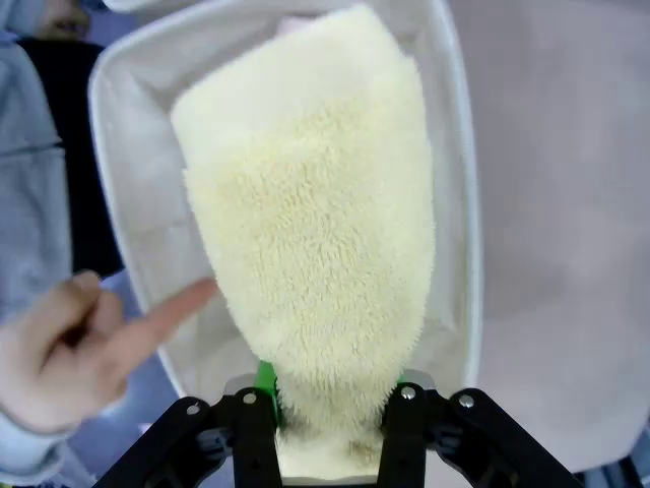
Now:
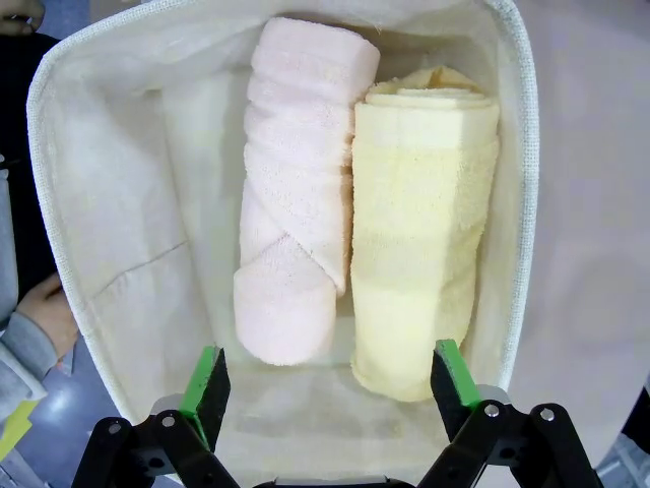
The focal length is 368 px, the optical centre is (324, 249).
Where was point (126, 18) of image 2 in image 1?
[159, 28]
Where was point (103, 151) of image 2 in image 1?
[149, 130]
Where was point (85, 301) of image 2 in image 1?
[132, 241]
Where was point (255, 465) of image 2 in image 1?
hidden
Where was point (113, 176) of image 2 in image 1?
[157, 149]
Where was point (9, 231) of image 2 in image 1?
[69, 211]
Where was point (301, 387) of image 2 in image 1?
hidden
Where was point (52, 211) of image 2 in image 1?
[109, 170]
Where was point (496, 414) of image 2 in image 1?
on the gripper
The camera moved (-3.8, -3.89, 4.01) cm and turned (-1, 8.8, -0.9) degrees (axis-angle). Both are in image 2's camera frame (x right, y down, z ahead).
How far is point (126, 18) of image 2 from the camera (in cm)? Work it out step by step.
Same point in image 1: (159, 28)
Lens distortion: too large to triangulate
Depth by eye ≈ 11.0 cm
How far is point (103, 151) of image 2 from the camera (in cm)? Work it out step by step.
Same point in image 1: (149, 130)
Lens distortion: too large to triangulate
Depth by eye ≈ 17.9 cm
